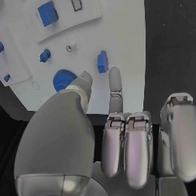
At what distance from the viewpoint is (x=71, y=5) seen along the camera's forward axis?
0.345 feet

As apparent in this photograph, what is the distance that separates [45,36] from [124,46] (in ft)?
0.383

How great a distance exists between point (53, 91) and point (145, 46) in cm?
19.3

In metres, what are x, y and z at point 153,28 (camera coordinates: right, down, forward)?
(0.070, -0.071, 0.111)

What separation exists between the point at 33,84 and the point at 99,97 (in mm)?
161

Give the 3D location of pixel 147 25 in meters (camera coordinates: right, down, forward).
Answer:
(0.062, -0.074, 0.111)

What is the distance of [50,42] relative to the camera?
0.150 metres

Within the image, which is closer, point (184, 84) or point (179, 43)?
point (179, 43)

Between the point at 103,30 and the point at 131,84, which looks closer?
the point at 103,30

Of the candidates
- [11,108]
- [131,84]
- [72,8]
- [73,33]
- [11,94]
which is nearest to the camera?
[72,8]

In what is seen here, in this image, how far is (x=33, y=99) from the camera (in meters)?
0.264

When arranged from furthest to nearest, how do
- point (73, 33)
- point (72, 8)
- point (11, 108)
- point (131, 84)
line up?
1. point (11, 108)
2. point (131, 84)
3. point (73, 33)
4. point (72, 8)

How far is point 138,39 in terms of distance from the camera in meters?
0.121

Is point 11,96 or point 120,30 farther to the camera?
point 11,96

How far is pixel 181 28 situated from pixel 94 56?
12.7 cm

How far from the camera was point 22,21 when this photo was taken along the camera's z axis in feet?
0.433

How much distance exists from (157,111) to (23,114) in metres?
0.460

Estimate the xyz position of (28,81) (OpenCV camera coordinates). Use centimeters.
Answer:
(-17.1, -3.5, 22.2)

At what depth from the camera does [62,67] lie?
0.576ft

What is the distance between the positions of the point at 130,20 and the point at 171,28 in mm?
55

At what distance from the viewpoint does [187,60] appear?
118mm

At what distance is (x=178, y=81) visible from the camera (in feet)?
0.466

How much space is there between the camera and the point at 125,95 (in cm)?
18.5
